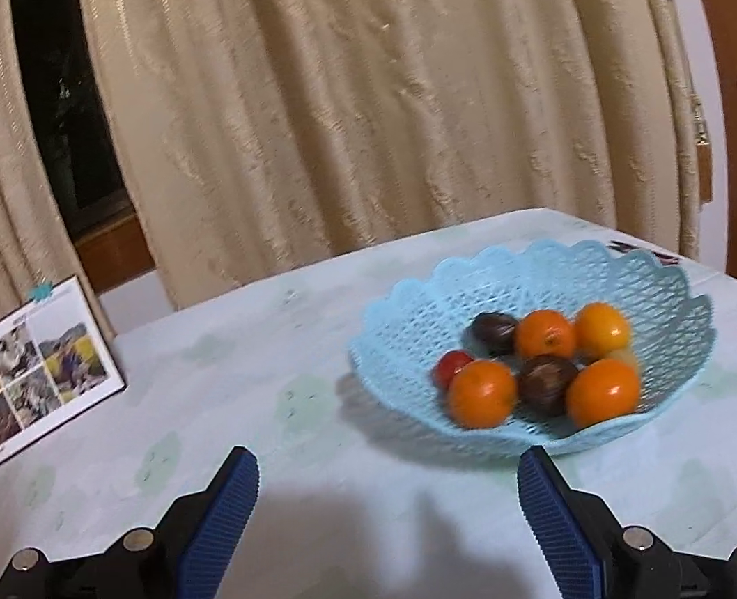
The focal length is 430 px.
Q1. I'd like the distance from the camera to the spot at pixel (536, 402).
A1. roughly 0.209 m

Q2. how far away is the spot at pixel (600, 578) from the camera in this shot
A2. roughly 0.057 m

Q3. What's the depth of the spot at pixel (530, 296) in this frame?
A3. roughly 0.318 m

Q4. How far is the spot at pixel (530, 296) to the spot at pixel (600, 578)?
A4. roughly 0.280 m

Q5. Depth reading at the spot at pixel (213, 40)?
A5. roughly 0.539 m

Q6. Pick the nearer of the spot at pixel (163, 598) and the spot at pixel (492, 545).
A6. the spot at pixel (163, 598)

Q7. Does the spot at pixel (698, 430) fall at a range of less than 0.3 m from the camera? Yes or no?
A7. yes

